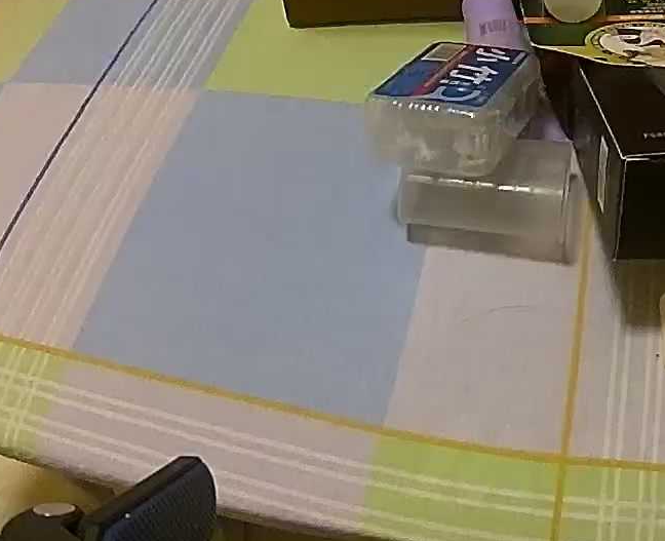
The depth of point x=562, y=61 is 33 cm.
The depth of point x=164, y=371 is 32 cm.
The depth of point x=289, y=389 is 31 cm.
